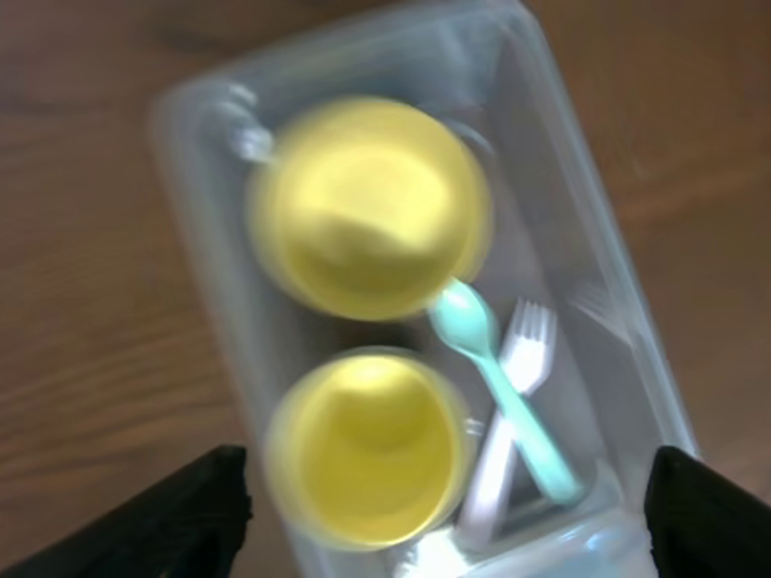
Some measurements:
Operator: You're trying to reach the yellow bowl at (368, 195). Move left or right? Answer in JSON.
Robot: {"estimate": "left"}
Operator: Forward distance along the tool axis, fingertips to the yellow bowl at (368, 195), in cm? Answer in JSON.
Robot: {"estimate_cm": 23.5}
